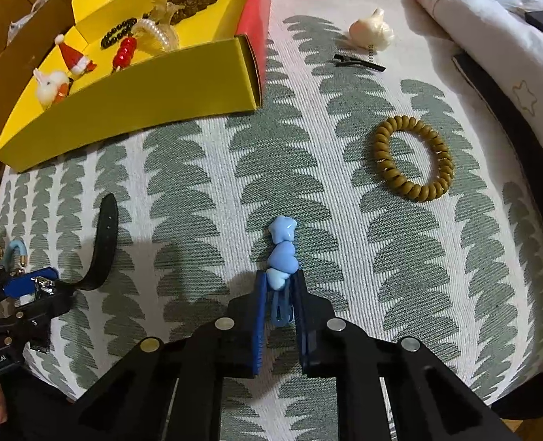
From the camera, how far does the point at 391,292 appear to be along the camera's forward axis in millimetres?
121

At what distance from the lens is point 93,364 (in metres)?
0.136

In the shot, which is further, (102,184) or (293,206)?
(102,184)

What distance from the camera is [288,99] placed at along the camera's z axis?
148 millimetres

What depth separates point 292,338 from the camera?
0.125m

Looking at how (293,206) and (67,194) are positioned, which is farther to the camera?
(67,194)

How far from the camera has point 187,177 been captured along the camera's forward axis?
14.8 centimetres

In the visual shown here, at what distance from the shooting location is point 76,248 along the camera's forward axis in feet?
0.527

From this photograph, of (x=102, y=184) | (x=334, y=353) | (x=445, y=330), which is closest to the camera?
(x=334, y=353)

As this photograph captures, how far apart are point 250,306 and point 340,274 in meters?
0.060

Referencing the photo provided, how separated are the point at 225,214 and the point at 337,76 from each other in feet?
0.409

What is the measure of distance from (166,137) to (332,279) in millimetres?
140

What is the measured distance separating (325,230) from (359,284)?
3.6cm

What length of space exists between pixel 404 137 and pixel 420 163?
2.0cm

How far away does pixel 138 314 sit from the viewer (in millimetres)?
142

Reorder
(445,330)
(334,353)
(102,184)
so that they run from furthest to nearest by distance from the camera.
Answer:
(102,184), (445,330), (334,353)

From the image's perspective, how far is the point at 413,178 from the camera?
132 mm

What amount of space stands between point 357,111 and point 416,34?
16.1 centimetres

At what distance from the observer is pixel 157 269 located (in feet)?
0.473

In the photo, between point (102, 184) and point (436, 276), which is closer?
point (436, 276)

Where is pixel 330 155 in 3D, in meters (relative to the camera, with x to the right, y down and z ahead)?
(0.035, -0.039, 0.140)

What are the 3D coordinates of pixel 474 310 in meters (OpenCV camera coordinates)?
(0.130, 0.059, 0.109)

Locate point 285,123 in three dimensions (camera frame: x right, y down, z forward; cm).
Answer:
(0.8, -6.1, 14.5)
